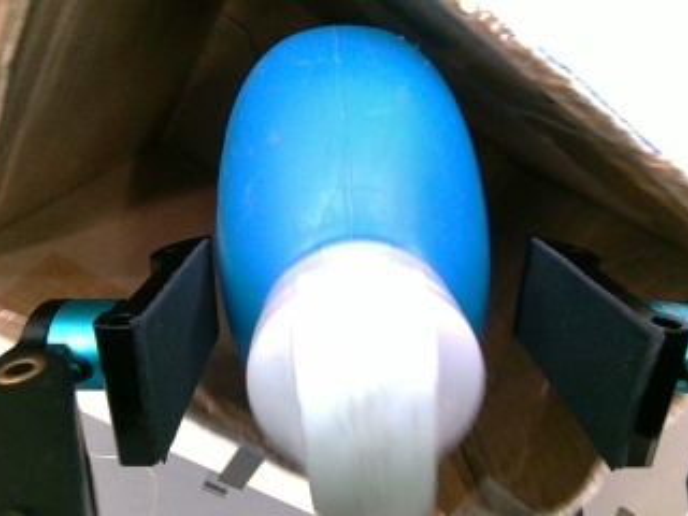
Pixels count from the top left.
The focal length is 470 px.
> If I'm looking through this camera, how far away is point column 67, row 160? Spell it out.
one hundred twenty-two millimetres
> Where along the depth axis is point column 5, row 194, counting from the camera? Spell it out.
ninety-seven millimetres
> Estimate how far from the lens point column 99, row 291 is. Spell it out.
one hundred thirteen millimetres
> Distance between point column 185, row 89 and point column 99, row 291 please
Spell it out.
one hundred forty-seven millimetres
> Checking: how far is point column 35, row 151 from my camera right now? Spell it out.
one hundred millimetres
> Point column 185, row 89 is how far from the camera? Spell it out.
two hundred twenty-seven millimetres
